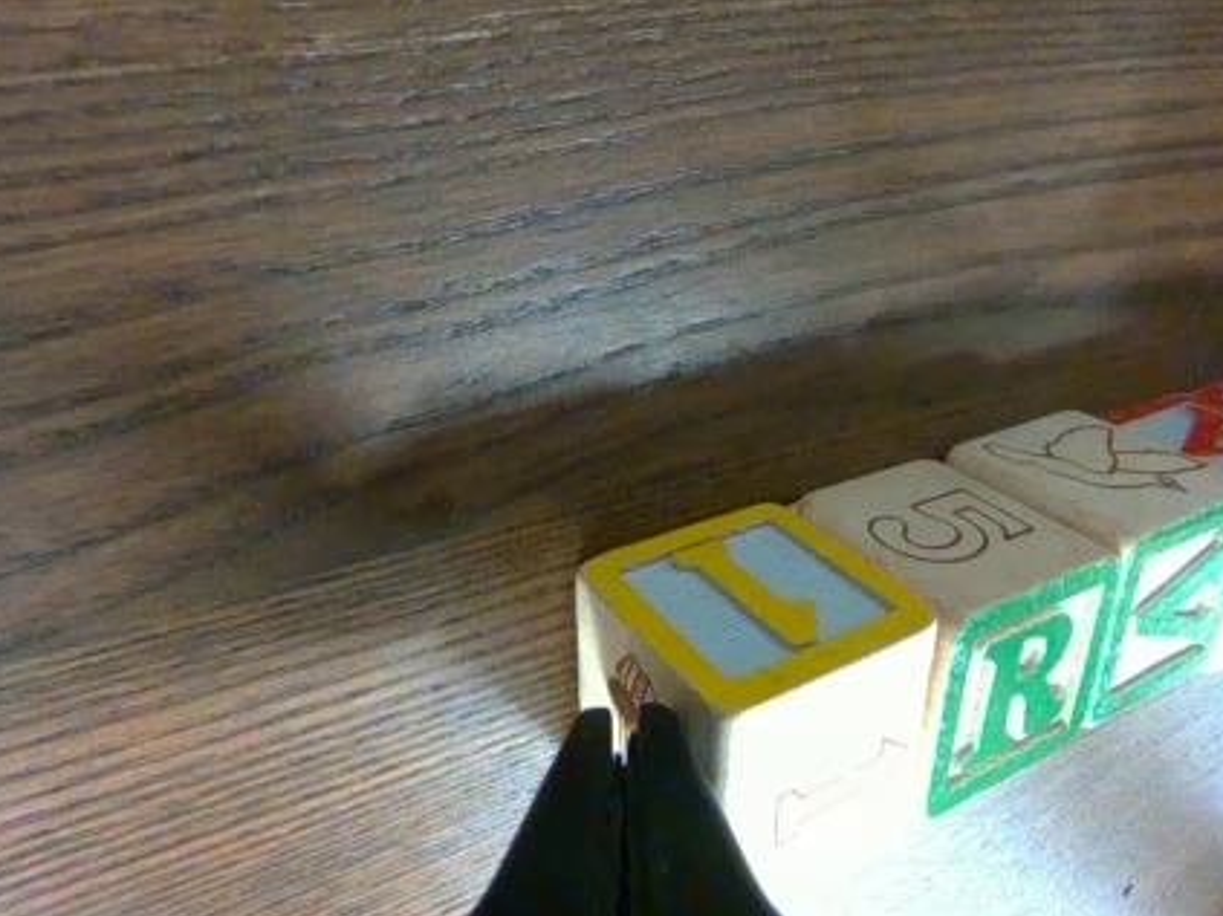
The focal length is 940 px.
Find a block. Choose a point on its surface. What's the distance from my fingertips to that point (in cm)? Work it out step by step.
Where the fingertips would meet: at (621, 756), depth ~ 9.5 cm
Block: at (1013, 579), depth ~ 10.7 cm
Ahead = object depth - fingertip depth = 10.7 - 9.5 = 1.2 cm
Right of the fingertips ~ 4.5 cm
Down from the fingertips ~ -1.6 cm
Total distance = sqrt(ahead**2 + right**2 + down**2) = sqrt(1.2**2 + 4.5**2 + (-1.6)**2) = 4.9 cm
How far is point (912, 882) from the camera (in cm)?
18.1
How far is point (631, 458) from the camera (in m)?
0.109
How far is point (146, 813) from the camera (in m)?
0.094
